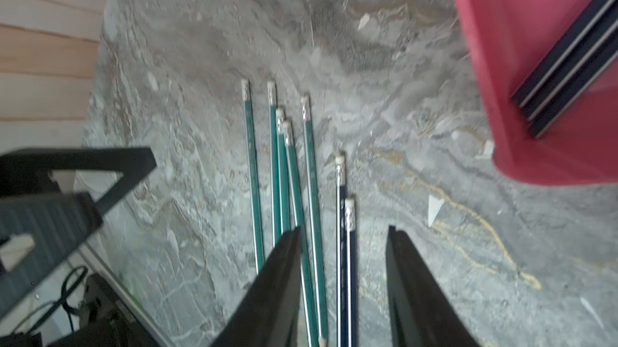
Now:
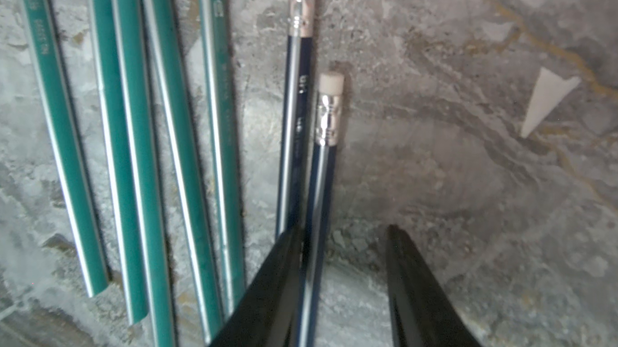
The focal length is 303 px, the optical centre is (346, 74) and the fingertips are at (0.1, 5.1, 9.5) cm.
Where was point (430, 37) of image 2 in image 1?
[387, 183]
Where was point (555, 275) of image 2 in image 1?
[460, 303]
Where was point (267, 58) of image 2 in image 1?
[330, 193]
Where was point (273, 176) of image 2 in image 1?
[334, 248]
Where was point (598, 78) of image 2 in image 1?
[451, 199]
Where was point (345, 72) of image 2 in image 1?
[357, 198]
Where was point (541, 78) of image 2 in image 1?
[430, 199]
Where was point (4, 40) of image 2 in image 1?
[240, 188]
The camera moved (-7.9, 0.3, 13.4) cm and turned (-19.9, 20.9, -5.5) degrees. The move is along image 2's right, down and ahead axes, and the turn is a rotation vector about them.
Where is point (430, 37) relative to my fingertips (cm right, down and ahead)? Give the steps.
In image 1: (387, 183)
Lens distortion: small
Corrected for the turn = (387, 183) rotated by (19.9, -20.9, 5.5) degrees = (270, 72)
Shift in x = 270 - 430 = -160 px
Pixels from centre = 270 - 346 = -76 px
Depth = (focal length · move right - pixels from centre · move ahead) / shift = (303 · (-7.9) - (-76) · 13.4) / (-160) = (-2393.7 - (-1018.4)) / (-160) = -1375.3 / (-160) = 8.6 cm
Right of the camera = (x - centre x) · depth / focal length = (430 - 346) · 8.6 / 303 = 2.4 cm
Down from the camera = (y - centre y) · depth / focal length = (37 - 74) · 8.6 / 303 = -1.1 cm
Offset = (right, down, depth) - fingertips = (2.4, -1.1, 8.6) - (0.1, 5.1, 9.5) = (2.3, -6.2, -0.9) cm
Would the fingertips close on that exact spot? no
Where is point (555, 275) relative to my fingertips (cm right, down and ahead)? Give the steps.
In image 1: (460, 303)
Lens distortion: small
Corrected for the turn = (460, 303) rotated by (19.9, -20.9, 5.5) degrees = (322, 163)
Shift in x = 322 - 555 = -233 px
Pixels from centre = 322 - 346 = -24 px
Depth = (focal length · move right - pixels from centre · move ahead) / shift = (303 · (-7.9) - (-24) · 13.4) / (-233) = (-2393.7 - (-321.6)) / (-233) = -2072.1 / (-233) = 8.9 cm
Right of the camera ≈ 6.1 cm
Down from the camera ≈ 5.5 cm
Offset = (right, down, depth) - fingertips = (6.1, 5.5, 8.9) - (0.1, 5.1, 9.5) = (6.0, 0.4, -0.6) cm
Would the fingertips close on that exact spot? no
